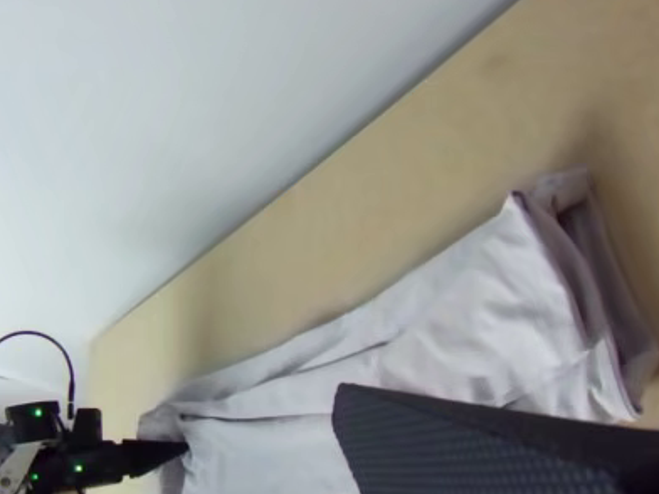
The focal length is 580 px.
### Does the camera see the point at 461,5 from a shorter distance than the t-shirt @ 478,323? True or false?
false

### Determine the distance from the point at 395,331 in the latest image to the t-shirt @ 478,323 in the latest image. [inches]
3.9

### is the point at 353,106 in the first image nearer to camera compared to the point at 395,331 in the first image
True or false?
false

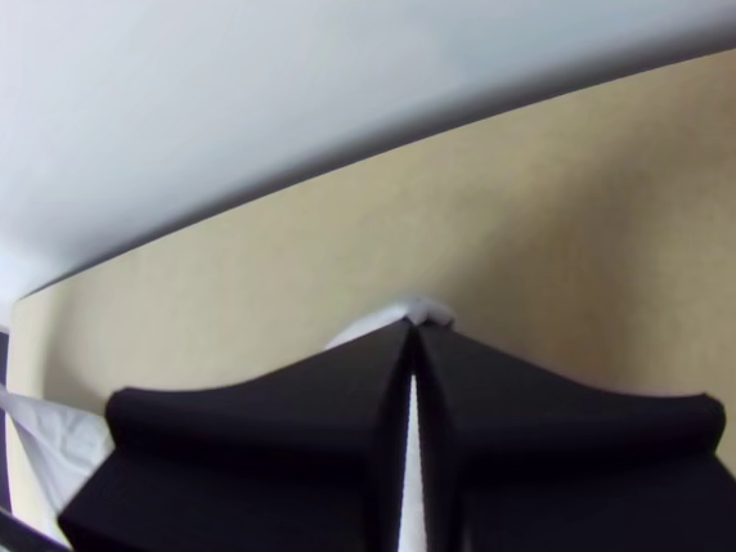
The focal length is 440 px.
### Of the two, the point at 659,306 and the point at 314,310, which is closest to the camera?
point at 659,306

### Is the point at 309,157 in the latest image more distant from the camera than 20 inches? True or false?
false

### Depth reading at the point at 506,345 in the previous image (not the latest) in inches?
15.5

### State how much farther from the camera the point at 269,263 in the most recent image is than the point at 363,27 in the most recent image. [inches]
2.5

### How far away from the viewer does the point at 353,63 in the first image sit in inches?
21.9

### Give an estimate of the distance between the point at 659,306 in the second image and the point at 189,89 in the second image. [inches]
9.4

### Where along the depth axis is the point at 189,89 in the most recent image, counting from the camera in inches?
8.2

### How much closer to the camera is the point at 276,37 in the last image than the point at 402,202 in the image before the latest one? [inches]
14.0

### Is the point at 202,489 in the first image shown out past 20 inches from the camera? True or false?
true

